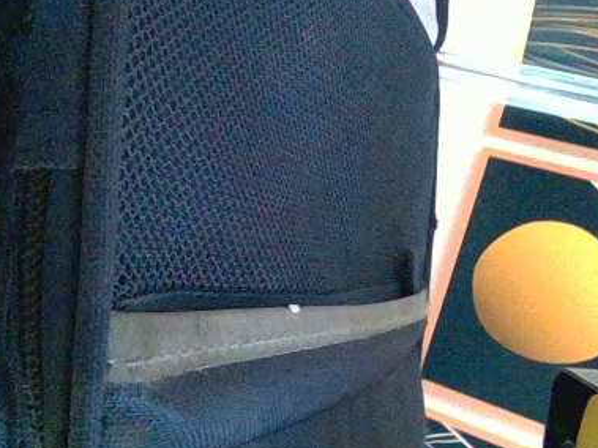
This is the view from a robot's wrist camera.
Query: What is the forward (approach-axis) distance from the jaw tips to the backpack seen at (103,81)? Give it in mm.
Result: 13 mm.
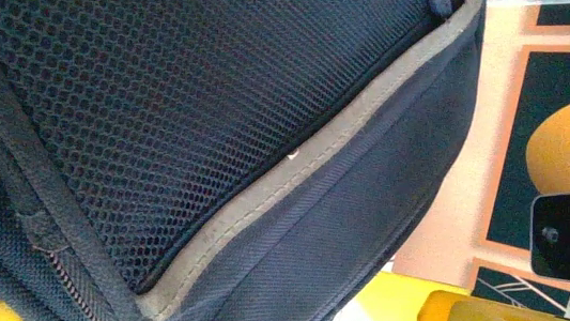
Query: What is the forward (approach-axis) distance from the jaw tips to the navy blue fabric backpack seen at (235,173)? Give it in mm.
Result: 28 mm.
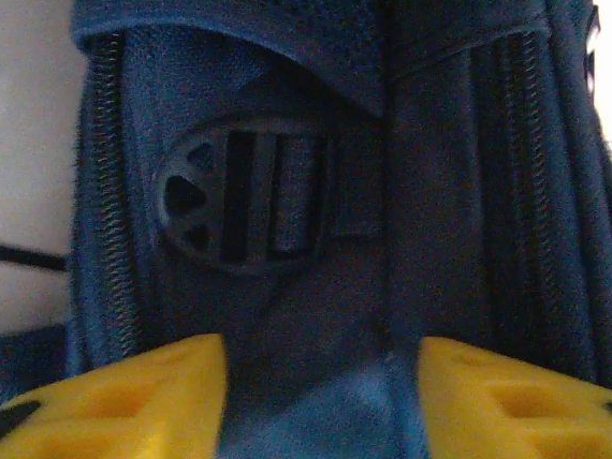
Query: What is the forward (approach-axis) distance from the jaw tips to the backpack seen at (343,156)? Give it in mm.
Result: 21 mm.
